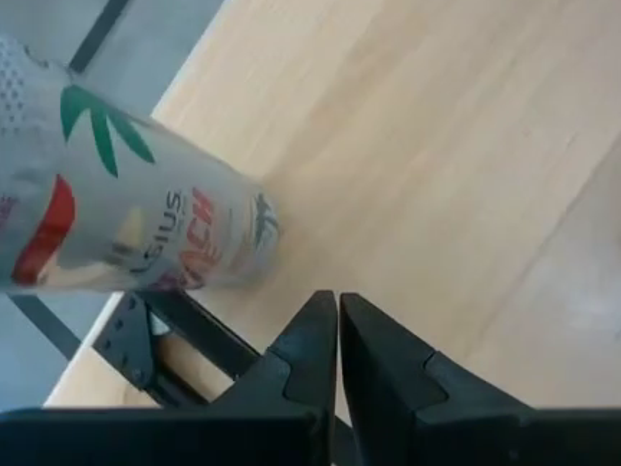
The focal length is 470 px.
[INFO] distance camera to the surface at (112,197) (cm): 10.3
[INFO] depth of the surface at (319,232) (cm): 21.7
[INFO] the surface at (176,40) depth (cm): 138.0
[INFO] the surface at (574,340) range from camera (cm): 31.7
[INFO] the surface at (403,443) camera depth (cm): 6.3
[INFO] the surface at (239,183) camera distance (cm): 18.1
